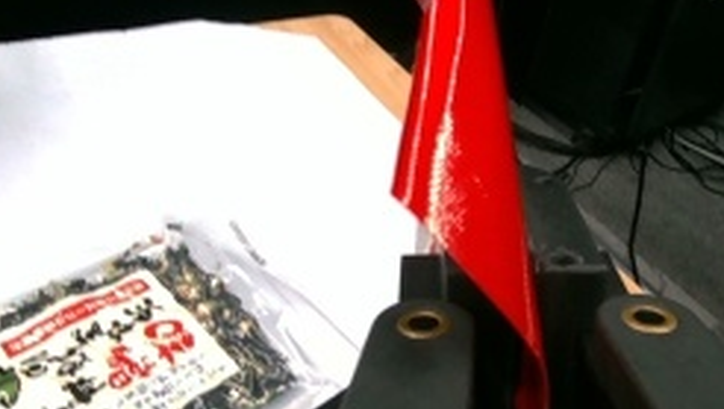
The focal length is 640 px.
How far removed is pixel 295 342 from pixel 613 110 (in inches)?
59.04

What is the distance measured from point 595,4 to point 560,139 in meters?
0.417

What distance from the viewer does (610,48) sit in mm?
1576

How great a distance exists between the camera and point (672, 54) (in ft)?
5.004

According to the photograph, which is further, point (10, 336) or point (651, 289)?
point (651, 289)

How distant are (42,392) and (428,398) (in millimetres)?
339

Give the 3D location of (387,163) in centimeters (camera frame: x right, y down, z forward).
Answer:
(2.3, -3.5, 54.5)

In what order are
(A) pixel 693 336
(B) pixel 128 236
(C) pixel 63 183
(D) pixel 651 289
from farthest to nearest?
(D) pixel 651 289 → (C) pixel 63 183 → (B) pixel 128 236 → (A) pixel 693 336

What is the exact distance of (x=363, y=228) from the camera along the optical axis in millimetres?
481

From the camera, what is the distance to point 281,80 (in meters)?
0.631

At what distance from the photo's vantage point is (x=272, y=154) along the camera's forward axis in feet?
1.772

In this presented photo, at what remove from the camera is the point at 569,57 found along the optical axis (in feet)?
5.496

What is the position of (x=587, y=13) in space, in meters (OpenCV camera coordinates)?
(0.582, -0.495, 1.576)

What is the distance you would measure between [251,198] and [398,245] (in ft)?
0.384

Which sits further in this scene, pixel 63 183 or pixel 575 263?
pixel 63 183

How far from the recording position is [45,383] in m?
0.350

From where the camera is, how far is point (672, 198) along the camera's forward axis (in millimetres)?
1651
